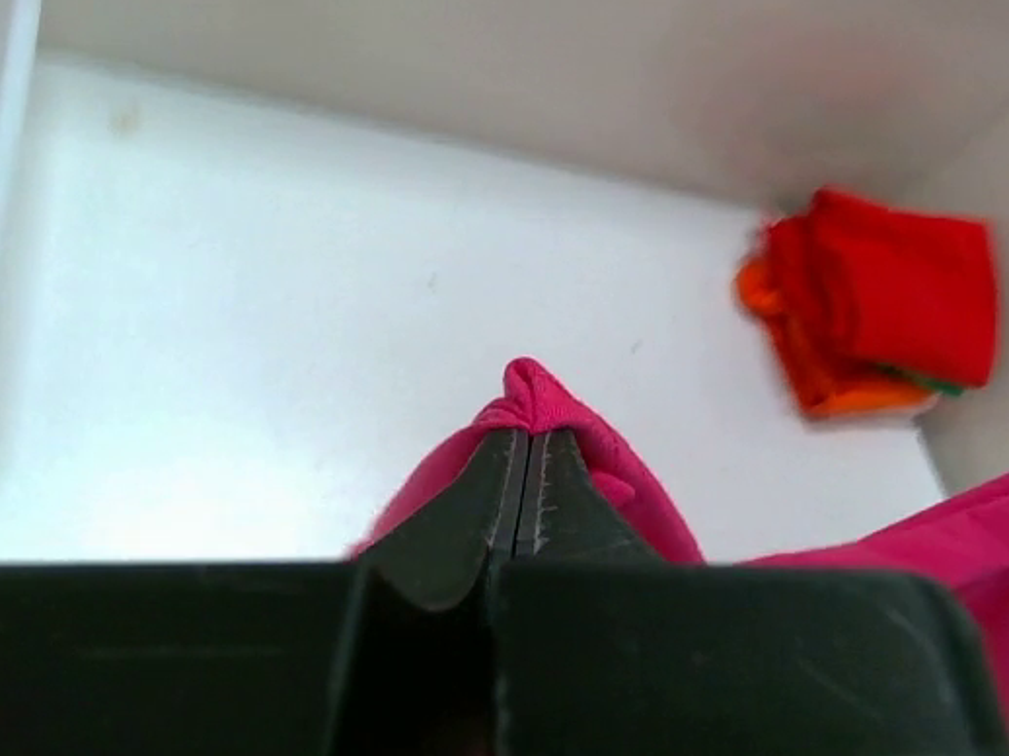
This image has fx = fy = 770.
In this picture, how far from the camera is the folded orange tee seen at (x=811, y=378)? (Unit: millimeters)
804
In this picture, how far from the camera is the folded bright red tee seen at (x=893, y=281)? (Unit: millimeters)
793
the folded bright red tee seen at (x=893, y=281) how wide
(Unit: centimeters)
25.8
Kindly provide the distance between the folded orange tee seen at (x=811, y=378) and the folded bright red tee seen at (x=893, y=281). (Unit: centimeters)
13.1
